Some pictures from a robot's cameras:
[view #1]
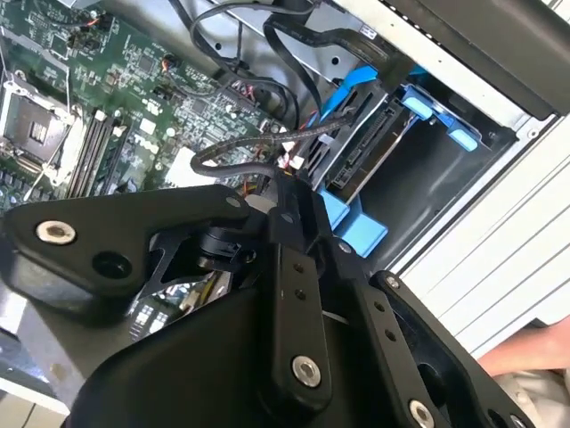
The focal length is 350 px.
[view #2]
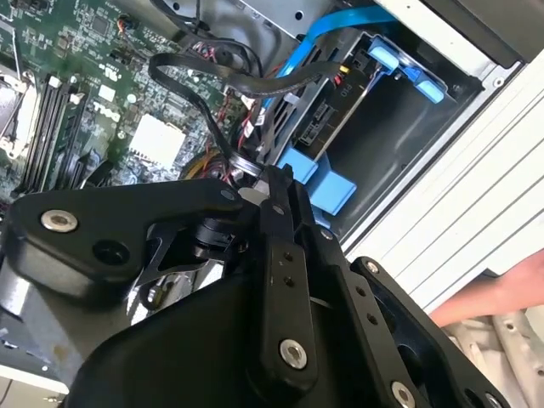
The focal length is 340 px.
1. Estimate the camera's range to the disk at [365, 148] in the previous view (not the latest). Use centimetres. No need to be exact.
21
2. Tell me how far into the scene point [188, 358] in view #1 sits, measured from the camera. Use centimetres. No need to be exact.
7
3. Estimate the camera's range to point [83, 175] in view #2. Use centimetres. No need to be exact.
36
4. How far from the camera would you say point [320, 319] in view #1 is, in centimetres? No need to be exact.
8
